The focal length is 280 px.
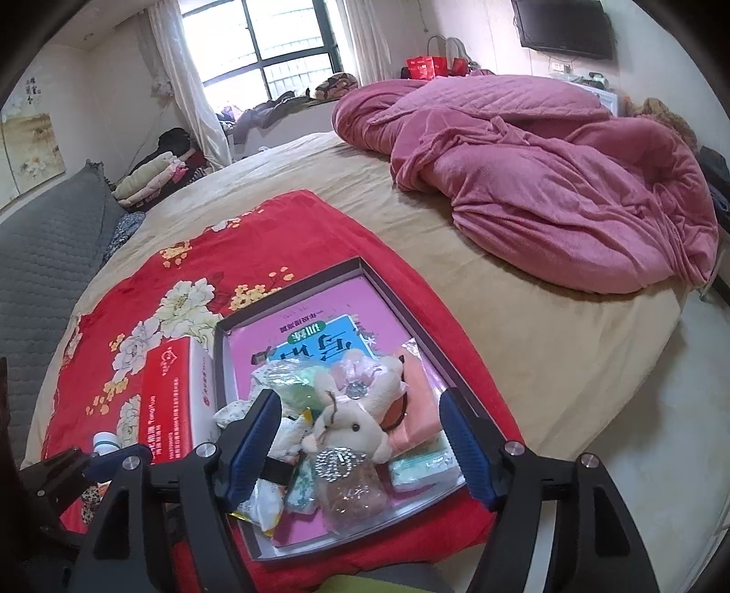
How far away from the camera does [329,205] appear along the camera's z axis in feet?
1.988

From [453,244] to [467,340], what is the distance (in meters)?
0.198

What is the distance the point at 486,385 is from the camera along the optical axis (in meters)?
0.244

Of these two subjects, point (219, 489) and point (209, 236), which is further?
point (209, 236)

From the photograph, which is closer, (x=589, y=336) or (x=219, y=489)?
(x=219, y=489)

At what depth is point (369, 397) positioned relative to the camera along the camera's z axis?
0.617ft

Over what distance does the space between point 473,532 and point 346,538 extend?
0.107 meters

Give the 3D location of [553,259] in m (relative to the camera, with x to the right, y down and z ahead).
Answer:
(0.243, -0.076, 0.290)

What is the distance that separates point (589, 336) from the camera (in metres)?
0.257

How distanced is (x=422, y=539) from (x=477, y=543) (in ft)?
0.191

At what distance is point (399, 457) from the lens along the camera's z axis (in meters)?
0.194

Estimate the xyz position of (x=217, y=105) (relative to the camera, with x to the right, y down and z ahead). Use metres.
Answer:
(-1.680, -2.473, 2.210)

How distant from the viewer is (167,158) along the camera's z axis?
4.375 ft

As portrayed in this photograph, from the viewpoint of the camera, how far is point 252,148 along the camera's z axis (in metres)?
2.272

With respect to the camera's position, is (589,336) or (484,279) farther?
(484,279)

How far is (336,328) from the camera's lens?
1.101ft

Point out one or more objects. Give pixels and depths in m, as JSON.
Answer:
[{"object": "plush bunny", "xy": [360, 421], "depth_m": 0.171}]

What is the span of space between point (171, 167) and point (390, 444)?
2.065 m
